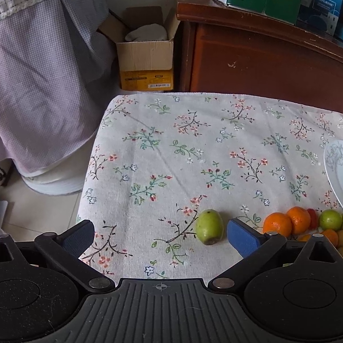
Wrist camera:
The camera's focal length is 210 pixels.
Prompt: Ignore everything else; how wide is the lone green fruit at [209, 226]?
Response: around 29 millimetres

